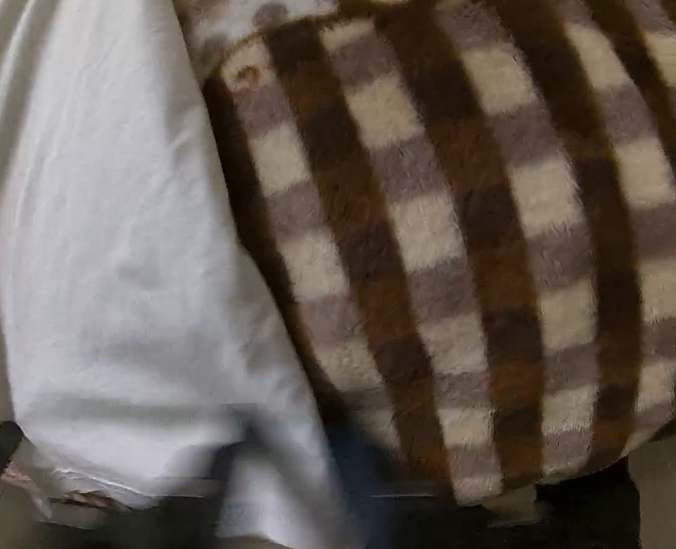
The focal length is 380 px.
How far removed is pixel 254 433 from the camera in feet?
0.327

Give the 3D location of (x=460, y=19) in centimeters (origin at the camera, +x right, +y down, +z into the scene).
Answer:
(3.3, -6.6, 7.5)

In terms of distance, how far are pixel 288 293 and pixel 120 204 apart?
60 millimetres

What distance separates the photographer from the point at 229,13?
9.2 cm

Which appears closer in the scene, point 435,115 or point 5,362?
point 435,115

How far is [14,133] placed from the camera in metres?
0.111

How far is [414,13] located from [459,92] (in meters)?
0.026

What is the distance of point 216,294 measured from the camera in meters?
0.095

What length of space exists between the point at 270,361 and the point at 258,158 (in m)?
0.055

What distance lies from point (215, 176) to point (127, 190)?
1.22 inches

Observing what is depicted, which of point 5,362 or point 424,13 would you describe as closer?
point 424,13

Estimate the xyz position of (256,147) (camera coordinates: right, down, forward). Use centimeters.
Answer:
(-2.2, -3.5, 9.6)

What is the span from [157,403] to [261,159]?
86 millimetres

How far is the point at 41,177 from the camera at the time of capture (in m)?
0.111

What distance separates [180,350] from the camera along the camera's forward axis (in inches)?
4.06

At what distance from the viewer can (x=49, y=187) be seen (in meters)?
0.110

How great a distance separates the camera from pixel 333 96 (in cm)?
8.9

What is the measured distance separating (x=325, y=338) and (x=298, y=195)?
0.038 metres

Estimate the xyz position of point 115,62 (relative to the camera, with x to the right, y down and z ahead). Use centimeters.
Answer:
(-7.0, -7.2, 9.1)

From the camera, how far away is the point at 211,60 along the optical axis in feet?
0.315
